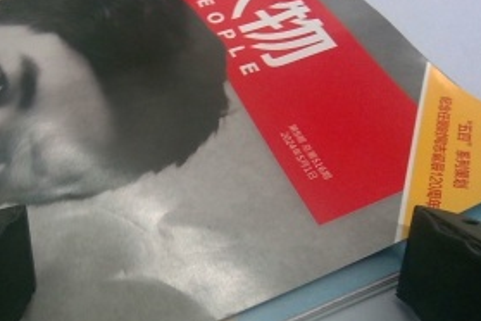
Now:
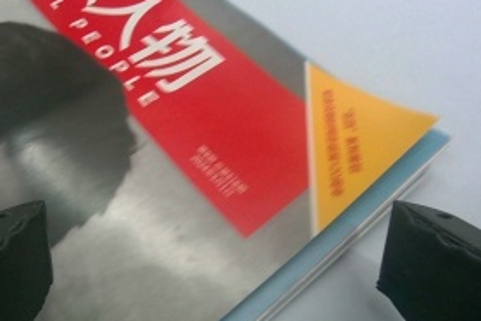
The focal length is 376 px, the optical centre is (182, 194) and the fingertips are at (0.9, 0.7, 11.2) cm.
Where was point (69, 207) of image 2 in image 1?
[148, 155]
